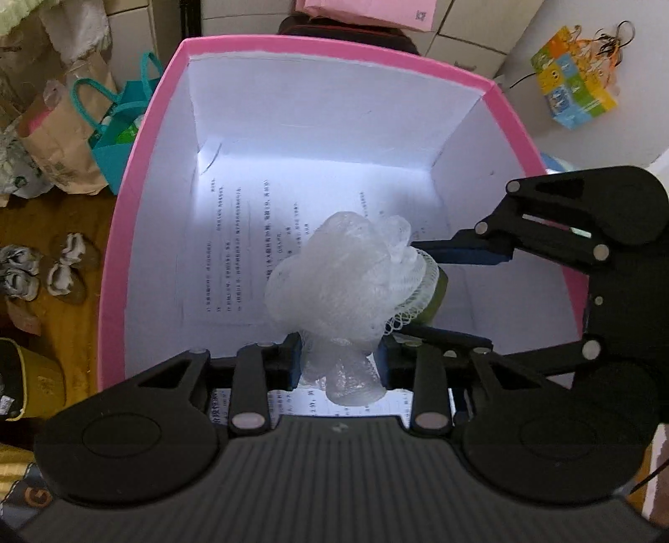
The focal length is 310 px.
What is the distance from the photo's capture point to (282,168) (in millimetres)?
230

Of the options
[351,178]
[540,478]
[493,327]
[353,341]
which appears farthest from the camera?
[351,178]

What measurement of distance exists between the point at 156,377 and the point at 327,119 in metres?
0.190

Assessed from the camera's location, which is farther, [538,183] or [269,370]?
[538,183]

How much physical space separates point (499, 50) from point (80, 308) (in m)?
1.706

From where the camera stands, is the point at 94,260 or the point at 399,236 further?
the point at 94,260

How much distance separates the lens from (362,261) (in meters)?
0.122

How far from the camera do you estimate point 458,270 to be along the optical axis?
0.231 m

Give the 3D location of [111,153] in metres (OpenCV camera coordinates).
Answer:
(-0.526, -0.241, 0.553)

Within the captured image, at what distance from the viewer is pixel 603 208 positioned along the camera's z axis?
96 mm

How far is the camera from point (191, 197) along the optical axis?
0.640ft

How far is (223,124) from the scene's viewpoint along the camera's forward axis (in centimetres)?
19.4

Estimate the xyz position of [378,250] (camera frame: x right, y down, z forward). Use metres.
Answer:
(0.016, -0.003, 0.123)

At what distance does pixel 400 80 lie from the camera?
17.5cm

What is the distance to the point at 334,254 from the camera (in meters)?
0.126

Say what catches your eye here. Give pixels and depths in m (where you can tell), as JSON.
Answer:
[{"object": "white mesh bath puff", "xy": [334, 284]}, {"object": "pink box", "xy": [334, 43], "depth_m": 0.149}, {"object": "teal bag", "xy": [112, 141]}, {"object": "green ball", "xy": [438, 296]}, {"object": "colourful cube box", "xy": [573, 87], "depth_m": 0.569}]

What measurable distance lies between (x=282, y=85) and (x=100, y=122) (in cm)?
76.5

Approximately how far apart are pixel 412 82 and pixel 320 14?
594 millimetres
